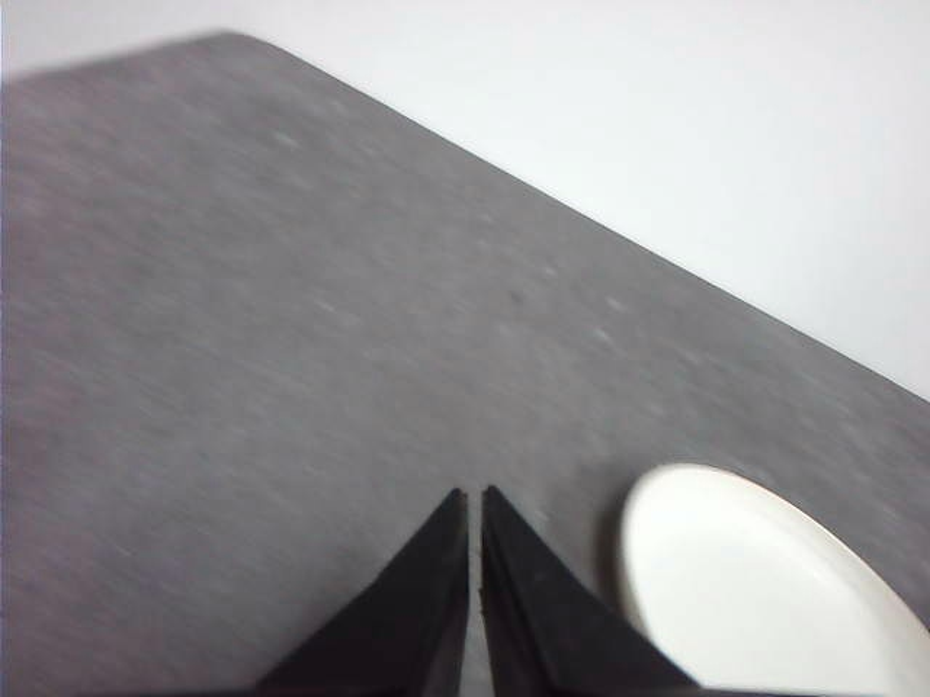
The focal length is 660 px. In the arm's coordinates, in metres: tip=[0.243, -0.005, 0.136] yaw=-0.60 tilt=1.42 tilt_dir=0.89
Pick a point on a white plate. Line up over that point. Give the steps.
White plate: at (754, 596)
Going straight down, the gripper lands: below the image
Error right in the image ≈ 0.211 m
Error up in the image ≈ 0.135 m
Image right, in the arm's axes = (cos(yaw), sin(yaw)) = (cos(-0.60), sin(-0.60)) = (0.825, -0.565)
Image up, in the arm's axes = (-sin(yaw), cos(yaw)) = (0.565, 0.825)
Move = error right * image right + error up * image up = 0.211 * (0.825, -0.565) + 0.135 * (0.565, 0.825) = (0.250, -0.008) m
New position = tip + move = (0.243, -0.005) + (0.250, -0.008) = (0.493, -0.013) m
Distance to move = sqrt(0.250^2 + (-0.008)^2) = 0.250 m
Lined up before moving (within 0.02 m)? 0.250 >= 0.02, so no
